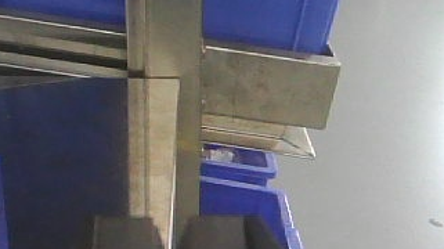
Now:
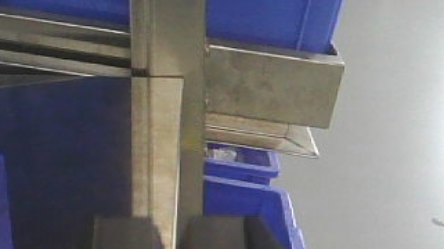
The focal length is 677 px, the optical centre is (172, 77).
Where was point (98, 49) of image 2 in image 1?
[95, 50]
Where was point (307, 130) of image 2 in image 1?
[304, 131]
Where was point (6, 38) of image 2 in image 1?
[2, 39]
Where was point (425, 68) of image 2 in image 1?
[422, 69]
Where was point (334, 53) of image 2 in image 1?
[330, 54]
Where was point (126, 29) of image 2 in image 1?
[122, 30]
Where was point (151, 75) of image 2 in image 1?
[147, 76]
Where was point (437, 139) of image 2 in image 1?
[434, 139]
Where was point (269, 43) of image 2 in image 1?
[265, 44]
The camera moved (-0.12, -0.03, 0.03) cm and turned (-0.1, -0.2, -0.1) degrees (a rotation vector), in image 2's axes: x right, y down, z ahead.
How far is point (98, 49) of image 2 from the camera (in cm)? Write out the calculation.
In image 1: (95, 50)
Lens distortion: small
Corrected for the turn = (95, 50) rotated by (0.1, 0.2, 0.1) degrees = (97, 49)
Disparity in x = 97 - 98 = -1 px, too small to triangulate
Depth by eye ≈ 59.6 cm
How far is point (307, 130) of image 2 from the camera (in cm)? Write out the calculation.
In image 1: (304, 131)
Lens distortion: small
Corrected for the turn = (304, 131) rotated by (0.1, 0.2, 0.1) degrees = (306, 130)
Disparity in x = 306 - 307 = -1 px, too small to triangulate
Depth by eye ≈ 67.9 cm
